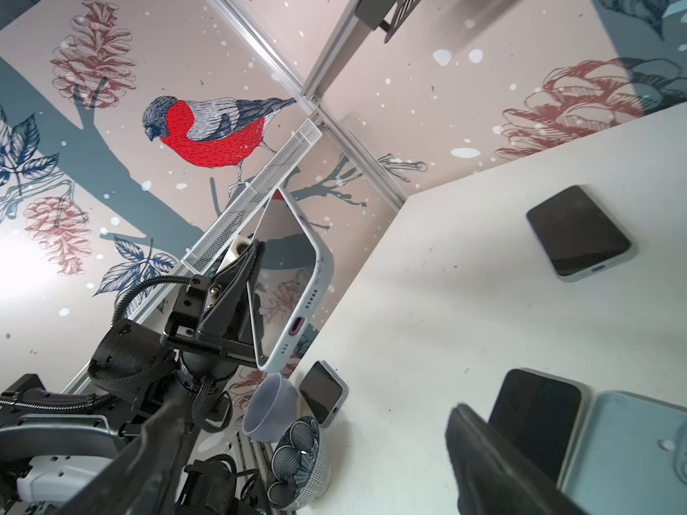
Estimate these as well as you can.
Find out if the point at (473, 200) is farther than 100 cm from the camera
no

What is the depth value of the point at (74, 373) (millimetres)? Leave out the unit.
584

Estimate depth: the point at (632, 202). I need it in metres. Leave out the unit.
0.374

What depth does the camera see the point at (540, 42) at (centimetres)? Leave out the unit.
46.5

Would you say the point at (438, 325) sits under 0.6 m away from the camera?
yes

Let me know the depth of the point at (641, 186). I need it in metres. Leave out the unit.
0.380

